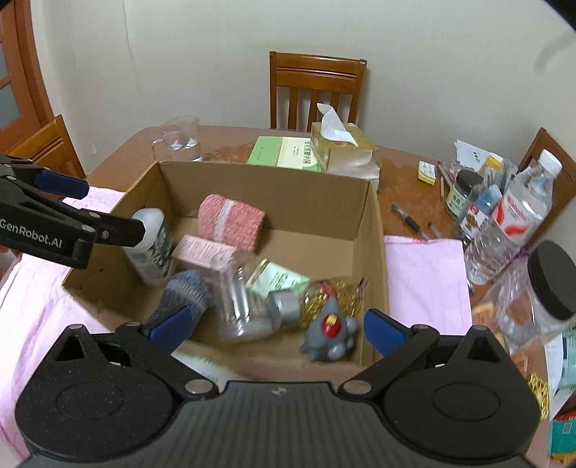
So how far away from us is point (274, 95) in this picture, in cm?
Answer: 96.6
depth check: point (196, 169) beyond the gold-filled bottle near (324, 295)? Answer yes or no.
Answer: yes
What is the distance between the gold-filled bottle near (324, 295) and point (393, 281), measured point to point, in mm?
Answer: 128
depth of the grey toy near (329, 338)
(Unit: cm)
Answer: 21.2
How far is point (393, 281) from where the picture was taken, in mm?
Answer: 324
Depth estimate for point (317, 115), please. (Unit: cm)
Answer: 101.5
